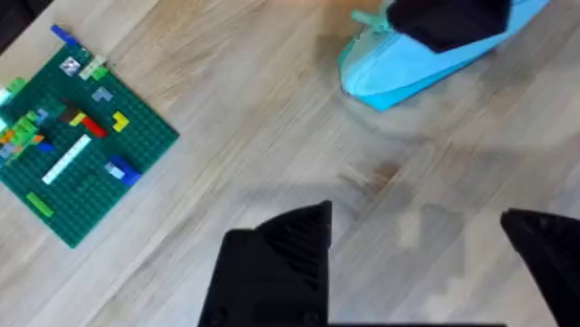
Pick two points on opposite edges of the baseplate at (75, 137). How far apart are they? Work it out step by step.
True size ≈ 15.8 cm
Edge pixels: (19, 197), (124, 86)
Apparent size = √((124 − 19)² + (197 − 86)²) = 153 px
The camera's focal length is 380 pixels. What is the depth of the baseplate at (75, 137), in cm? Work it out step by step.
Depth = focal length × true size / apparent size = 380 × 15.8 / 153 = 39.2 cm
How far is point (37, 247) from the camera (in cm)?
39.4
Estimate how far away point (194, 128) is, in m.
0.41
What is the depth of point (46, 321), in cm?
38.7
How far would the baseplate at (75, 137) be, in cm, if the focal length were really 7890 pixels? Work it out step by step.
Depth = focal length × true size / apparent size = 7890 × 15.8 / 153 = 814.8 cm
